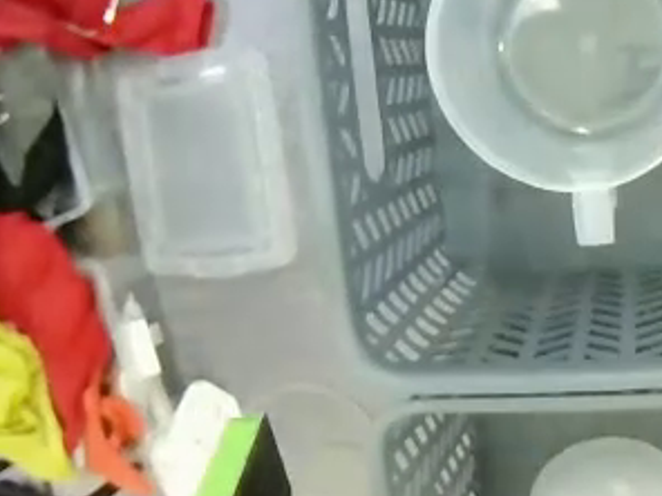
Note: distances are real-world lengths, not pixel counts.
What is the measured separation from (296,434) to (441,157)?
1.182 m

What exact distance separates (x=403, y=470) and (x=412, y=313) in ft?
0.208

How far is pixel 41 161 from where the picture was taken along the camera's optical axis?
4.547 feet

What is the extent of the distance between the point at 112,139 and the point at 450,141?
3.981 ft

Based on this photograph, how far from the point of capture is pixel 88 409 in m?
1.382

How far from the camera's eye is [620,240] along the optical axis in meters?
0.359

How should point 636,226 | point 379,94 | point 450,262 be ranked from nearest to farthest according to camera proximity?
point 379,94, point 636,226, point 450,262

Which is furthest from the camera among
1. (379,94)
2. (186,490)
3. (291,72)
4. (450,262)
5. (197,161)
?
(186,490)

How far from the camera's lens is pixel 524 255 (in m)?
0.378

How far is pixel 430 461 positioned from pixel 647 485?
0.106m

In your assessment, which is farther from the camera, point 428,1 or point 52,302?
point 52,302

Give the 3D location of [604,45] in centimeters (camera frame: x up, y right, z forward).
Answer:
(9.1, 12.2, 34.4)

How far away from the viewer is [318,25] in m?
0.270

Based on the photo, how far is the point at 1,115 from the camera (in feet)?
4.535

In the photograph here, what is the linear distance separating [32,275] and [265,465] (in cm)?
134.7

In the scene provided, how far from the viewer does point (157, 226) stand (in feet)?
4.911

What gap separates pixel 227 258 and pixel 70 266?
0.930 feet

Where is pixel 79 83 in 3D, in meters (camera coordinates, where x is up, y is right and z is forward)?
(0.289, -0.460, 1.408)

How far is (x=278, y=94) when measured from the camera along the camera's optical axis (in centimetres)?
134.3

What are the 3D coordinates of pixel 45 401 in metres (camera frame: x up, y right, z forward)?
(-0.275, -0.510, 1.379)

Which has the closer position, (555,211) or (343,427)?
(555,211)

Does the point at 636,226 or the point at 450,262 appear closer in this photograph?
the point at 636,226

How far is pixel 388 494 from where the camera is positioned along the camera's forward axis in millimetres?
300
